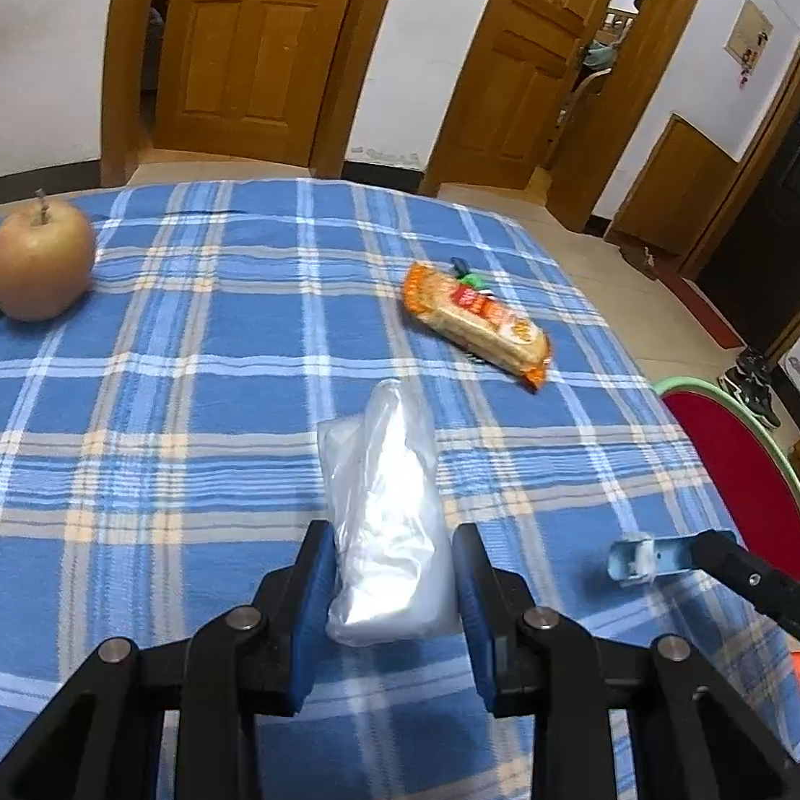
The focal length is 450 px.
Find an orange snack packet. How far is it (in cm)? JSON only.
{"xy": [454, 309], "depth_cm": 24.5}
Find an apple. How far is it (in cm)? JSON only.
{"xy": [41, 257], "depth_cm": 15.5}
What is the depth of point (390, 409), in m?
0.12
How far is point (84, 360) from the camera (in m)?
0.18
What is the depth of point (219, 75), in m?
1.34
